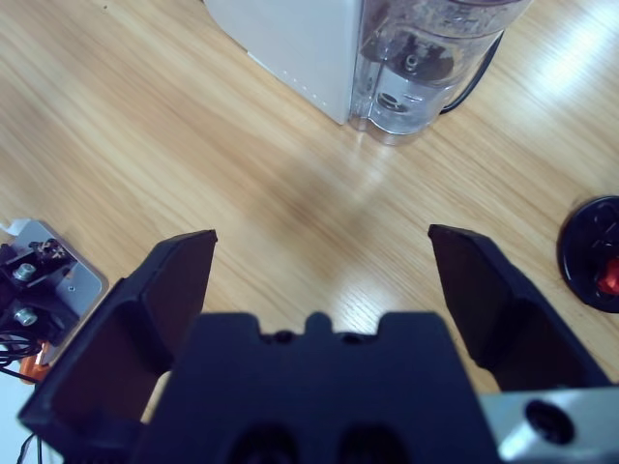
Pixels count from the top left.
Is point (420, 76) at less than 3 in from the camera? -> no
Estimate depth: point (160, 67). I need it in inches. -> ~11.8 in
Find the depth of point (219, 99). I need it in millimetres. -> ~295 mm
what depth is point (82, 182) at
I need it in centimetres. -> ~29.7 cm
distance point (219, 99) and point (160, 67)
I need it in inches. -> ~2.9 in
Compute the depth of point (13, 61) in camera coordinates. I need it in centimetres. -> ~30.8 cm
